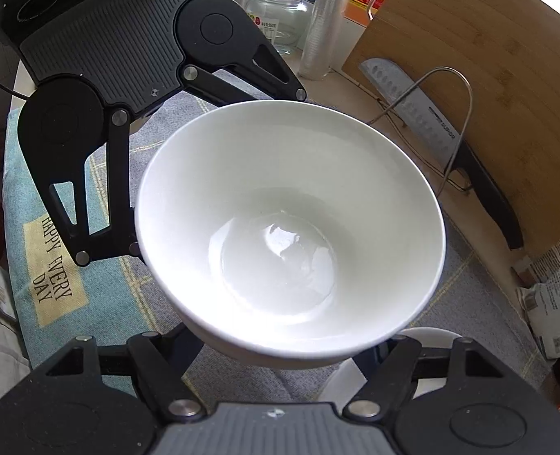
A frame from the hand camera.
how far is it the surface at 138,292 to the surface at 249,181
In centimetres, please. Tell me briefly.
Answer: Between the surface at 138,292 and the surface at 249,181, the distance is 14.6 centimeters.
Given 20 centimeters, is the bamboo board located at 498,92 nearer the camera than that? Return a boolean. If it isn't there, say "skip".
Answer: False
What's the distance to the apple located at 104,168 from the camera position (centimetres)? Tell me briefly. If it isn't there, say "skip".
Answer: skip
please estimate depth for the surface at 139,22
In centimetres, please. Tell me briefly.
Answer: From the lens, the surface at 139,22 is about 10.1 centimeters away.
